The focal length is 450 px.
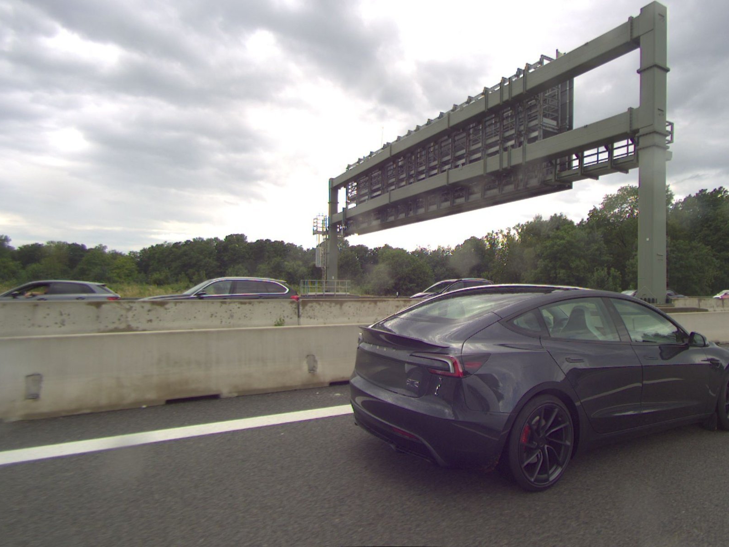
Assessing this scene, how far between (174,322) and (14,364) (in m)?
4.75

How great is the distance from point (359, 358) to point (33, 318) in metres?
7.68

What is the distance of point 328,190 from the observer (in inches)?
1491

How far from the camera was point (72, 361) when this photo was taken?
16.5 feet

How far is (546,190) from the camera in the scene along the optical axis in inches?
783

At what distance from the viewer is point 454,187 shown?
2578 cm

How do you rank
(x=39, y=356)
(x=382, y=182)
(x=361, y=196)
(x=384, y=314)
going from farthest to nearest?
(x=361, y=196)
(x=382, y=182)
(x=39, y=356)
(x=384, y=314)

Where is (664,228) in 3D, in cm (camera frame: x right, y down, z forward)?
(919, -133, 1316)

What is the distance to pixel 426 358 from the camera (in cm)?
274

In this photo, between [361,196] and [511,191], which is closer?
[511,191]

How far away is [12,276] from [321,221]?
908 inches

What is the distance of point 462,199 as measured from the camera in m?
23.4

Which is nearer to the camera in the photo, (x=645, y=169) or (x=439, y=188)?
(x=645, y=169)

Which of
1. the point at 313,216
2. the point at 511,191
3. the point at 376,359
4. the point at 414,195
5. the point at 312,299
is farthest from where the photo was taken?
the point at 313,216

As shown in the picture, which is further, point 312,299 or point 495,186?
point 495,186

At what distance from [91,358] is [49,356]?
1.21ft

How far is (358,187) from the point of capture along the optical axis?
34.7 meters

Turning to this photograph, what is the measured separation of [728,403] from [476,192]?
1802cm

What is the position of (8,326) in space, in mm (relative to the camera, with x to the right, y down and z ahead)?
(-6265, 898, 8380)

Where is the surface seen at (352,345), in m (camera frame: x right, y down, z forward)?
(-0.09, 0.56, 3.68)

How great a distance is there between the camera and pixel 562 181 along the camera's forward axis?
18.2 meters

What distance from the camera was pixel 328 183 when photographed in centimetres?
3776

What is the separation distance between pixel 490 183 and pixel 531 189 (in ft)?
11.2
